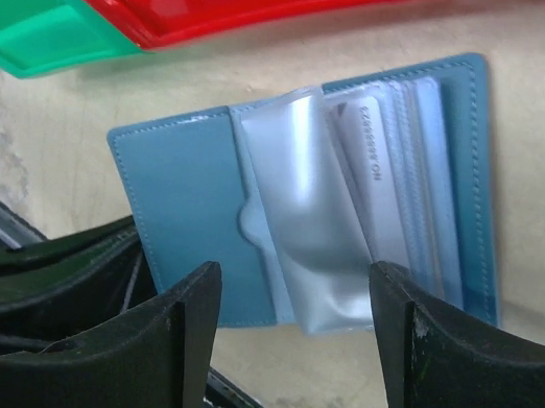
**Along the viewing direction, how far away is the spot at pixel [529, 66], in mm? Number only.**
115

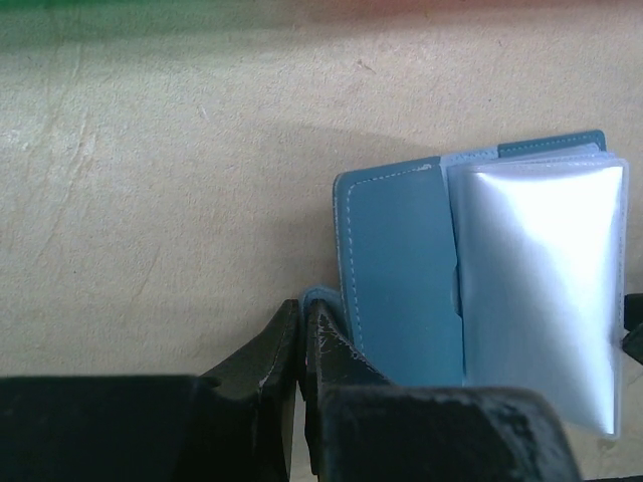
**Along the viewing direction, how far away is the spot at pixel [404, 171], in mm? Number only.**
124

